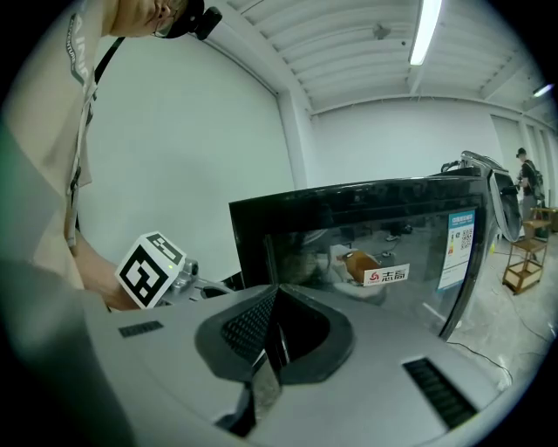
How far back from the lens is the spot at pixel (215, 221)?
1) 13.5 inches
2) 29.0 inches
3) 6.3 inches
2)

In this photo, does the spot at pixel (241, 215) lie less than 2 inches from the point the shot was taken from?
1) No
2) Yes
1)

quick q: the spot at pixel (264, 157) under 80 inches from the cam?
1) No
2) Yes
2)

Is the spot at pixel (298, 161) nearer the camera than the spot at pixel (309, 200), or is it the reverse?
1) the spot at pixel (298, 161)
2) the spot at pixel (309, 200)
2)

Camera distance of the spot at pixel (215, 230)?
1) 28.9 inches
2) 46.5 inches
1)

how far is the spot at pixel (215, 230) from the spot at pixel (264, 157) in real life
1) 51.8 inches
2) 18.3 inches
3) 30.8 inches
3)

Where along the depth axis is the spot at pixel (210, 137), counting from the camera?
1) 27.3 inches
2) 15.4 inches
1)

